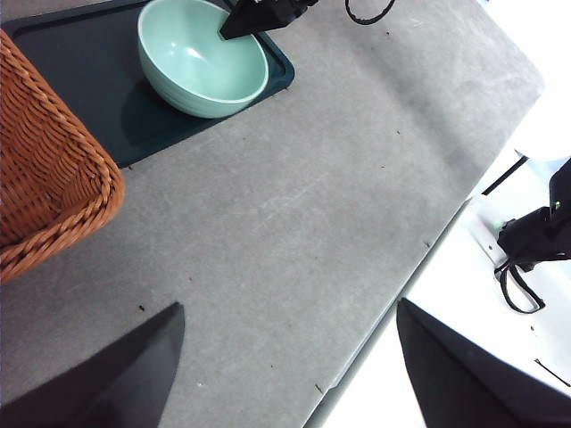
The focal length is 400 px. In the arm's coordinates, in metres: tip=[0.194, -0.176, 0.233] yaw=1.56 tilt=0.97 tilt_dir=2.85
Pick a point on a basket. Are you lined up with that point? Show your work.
Basket: at (62, 186)
Where the gripper would land if lowered straight down: (181, 403)
Gap right in the image ~ -0.109 m
Gap up in the image ~ 0.134 m
Image right, in the arm's axes = (cos(yaw), sin(yaw)) = (cos(1.56), sin(1.56)) = (0.011, 1.000)
Image up, in the arm's axes = (-sin(yaw), cos(yaw)) = (-1.000, 0.011)
Move = gap right * image right + gap up * image up = -0.109 * (0.011, 1.000) + 0.134 * (-1.000, 0.011) = (-0.135, -0.108) m
Goal = tip + move = (0.194, -0.176) + (-0.135, -0.108) = (0.059, -0.284) m
Length of the move = sqrt((-0.135)**2 + (-0.108)**2) = 0.173 m
Lined up (within 0.02 m)? 0.173 >= 0.02, so no
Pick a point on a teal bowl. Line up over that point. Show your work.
Teal bowl: at (209, 76)
Where the gripper would land if lowered straight down: (181, 403)
Gap right in the image ~ -0.019 m (measured in the arm's xy plane; from this camera angle, the point appears right of the landing spot)
Gap up in the image ~ 0.307 m
Image right, in the arm's axes = (cos(yaw), sin(yaw)) = (cos(1.56), sin(1.56)) = (0.011, 1.000)
Image up, in the arm's axes = (-sin(yaw), cos(yaw)) = (-1.000, 0.011)
Move = gap right * image right + gap up * image up = -0.019 * (0.011, 1.000) + 0.307 * (-1.000, 0.011) = (-0.307, -0.016) m
Goal = tip + move = (0.194, -0.176) + (-0.307, -0.016) = (-0.113, -0.192) m
Length of the move = sqrt((-0.307)**2 + (-0.016)**2) = 0.307 m
Lined up before the move (within 0.02 m)? 0.307 >= 0.02, so no
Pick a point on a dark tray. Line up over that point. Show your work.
Dark tray: at (82, 48)
Where the gripper would land if lowered straight down: (181, 403)
Gap right in the image ~ -0.135 m
Gap up in the image ~ 0.291 m
Image right, in the arm's axes = (cos(yaw), sin(yaw)) = (cos(1.56), sin(1.56)) = (0.011, 1.000)
Image up, in the arm's axes = (-sin(yaw), cos(yaw)) = (-1.000, 0.011)
Move = gap right * image right + gap up * image up = -0.135 * (0.011, 1.000) + 0.291 * (-1.000, 0.011) = (-0.292, -0.132) m
Goal = tip + move = (0.194, -0.176) + (-0.292, -0.132) = (-0.098, -0.308) m
Length of the move = sqrt((-0.292)**2 + (-0.132)**2) = 0.320 m
Lined up before the move (within 0.02 m)? 0.320 >= 0.02, so no
